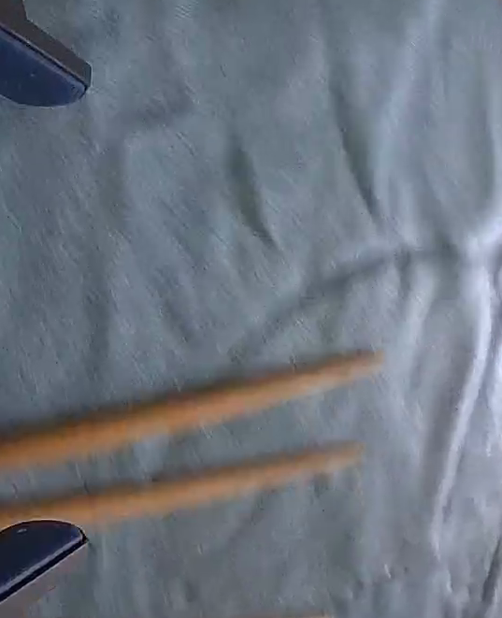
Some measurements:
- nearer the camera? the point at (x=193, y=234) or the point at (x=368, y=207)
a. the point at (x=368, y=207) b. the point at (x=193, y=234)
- b
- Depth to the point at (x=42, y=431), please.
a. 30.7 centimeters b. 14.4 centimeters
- b
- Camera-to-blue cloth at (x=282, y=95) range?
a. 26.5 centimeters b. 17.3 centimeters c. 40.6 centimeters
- b
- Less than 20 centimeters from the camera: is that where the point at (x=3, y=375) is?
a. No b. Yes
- b
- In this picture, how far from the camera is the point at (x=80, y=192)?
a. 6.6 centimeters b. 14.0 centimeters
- b
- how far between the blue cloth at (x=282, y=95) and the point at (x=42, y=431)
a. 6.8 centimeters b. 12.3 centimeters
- b
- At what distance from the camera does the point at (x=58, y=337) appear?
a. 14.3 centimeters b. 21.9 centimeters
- a
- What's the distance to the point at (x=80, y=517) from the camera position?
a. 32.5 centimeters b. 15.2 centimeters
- b
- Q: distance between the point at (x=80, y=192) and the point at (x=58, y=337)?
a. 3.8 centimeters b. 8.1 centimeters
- a
